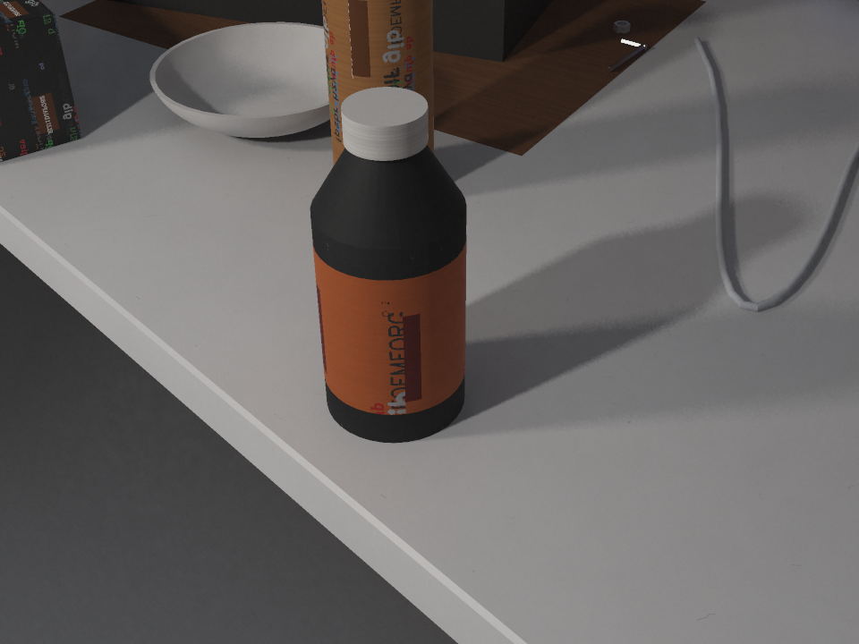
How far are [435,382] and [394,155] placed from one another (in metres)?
0.10

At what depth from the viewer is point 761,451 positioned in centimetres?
44.5

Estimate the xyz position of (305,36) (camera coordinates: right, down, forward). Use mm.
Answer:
(-77, -177, 708)

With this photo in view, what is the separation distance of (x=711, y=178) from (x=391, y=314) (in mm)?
268

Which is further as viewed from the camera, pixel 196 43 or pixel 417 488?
pixel 196 43

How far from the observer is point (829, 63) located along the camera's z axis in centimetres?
72.2

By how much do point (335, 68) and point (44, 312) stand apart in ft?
4.39

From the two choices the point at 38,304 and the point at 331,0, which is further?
the point at 38,304

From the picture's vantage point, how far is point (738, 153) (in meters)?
0.63

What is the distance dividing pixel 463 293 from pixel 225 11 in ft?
1.43

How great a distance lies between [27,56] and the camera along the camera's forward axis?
0.61m

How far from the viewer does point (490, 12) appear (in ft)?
2.34

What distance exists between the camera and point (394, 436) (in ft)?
1.47

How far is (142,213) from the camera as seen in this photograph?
59.0 centimetres

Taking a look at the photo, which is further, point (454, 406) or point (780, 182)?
point (780, 182)

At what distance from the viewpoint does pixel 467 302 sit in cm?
52.5

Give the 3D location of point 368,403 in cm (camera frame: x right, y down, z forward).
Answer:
(-2.4, 3.2, 44.1)
